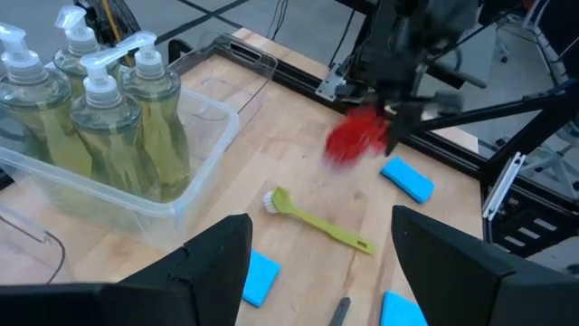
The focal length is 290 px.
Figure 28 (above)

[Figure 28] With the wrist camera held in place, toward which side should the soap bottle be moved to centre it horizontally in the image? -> right
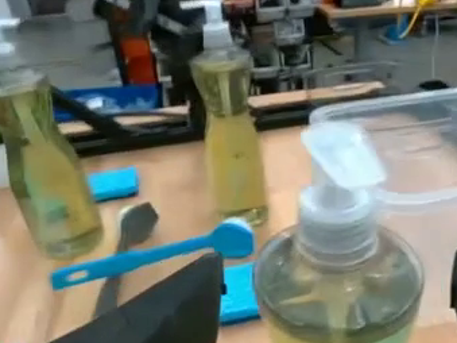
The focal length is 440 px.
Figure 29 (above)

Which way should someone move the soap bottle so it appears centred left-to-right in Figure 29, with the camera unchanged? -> left
